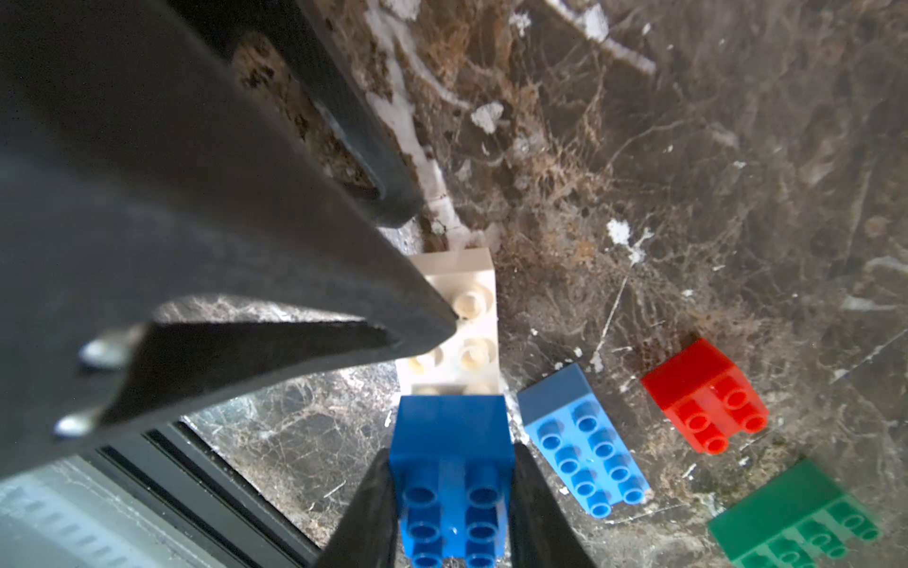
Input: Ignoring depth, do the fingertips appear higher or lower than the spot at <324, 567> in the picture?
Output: higher
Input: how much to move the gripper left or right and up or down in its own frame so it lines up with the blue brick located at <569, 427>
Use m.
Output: 0.048 m to the right, 0.022 m down
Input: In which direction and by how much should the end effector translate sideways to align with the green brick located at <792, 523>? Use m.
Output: 0.170 m to the right
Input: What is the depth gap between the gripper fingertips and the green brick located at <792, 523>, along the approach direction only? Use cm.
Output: 3.1 cm
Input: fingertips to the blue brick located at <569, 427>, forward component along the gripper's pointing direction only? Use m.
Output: 0.032 m
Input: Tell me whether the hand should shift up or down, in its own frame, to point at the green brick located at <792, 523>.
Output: down
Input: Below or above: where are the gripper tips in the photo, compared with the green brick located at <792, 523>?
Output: above
